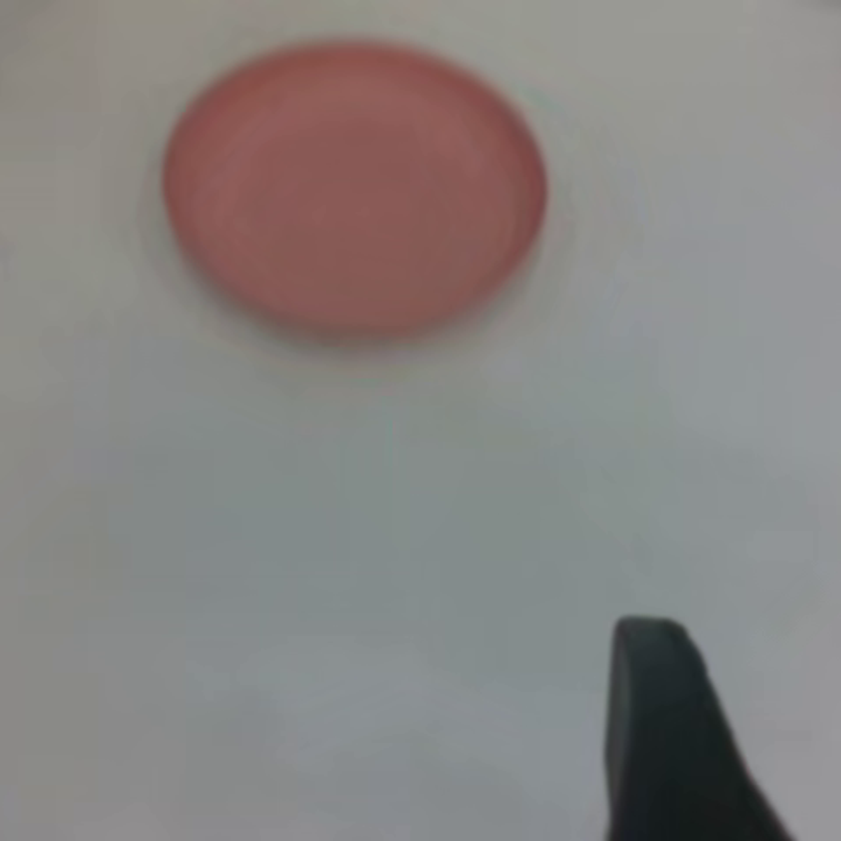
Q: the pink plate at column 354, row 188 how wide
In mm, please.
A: About 205 mm
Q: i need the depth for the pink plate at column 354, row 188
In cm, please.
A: About 58.3 cm
